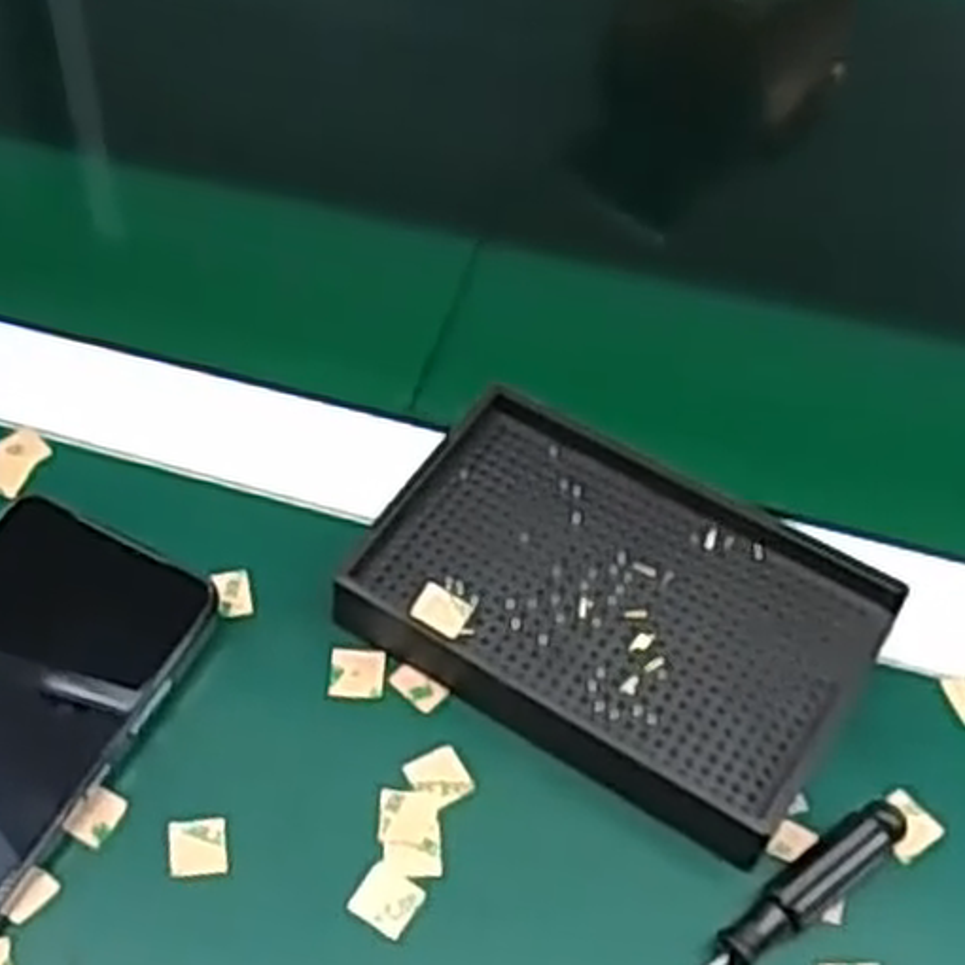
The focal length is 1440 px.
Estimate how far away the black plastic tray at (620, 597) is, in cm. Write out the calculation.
Endpoints: (409, 477), (834, 732)
Actual span ≈ 14.3 cm
Span in pixels = √((834 - 409)² + (732 - 477)²) = 496 px
Depth = focal length · actual span / span in pixels = 1440 · 14.3 / 496 = 41.5 cm
